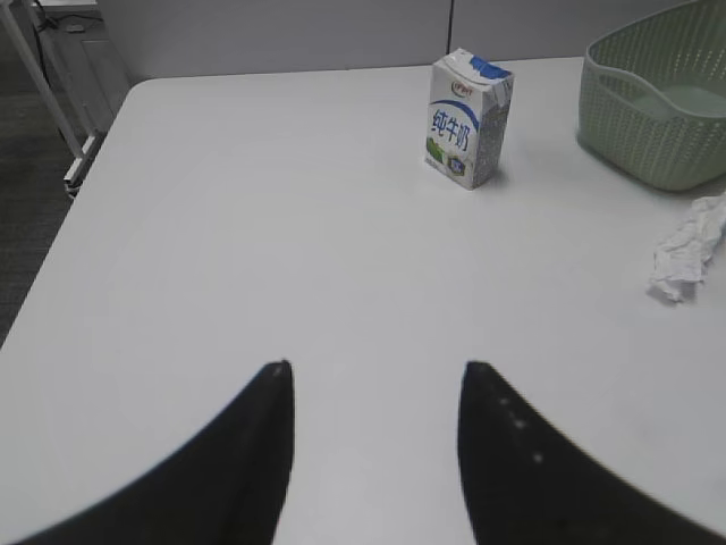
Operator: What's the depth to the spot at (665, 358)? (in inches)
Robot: 15.5 in
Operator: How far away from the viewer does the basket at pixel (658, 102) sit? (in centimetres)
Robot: 45.1 cm
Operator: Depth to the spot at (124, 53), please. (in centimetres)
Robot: 66.6 cm
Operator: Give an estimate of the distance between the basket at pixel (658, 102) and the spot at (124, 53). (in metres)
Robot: 0.576 m
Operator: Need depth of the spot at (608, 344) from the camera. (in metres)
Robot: 0.402 m
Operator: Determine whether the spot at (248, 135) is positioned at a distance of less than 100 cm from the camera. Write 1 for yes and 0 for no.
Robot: 1
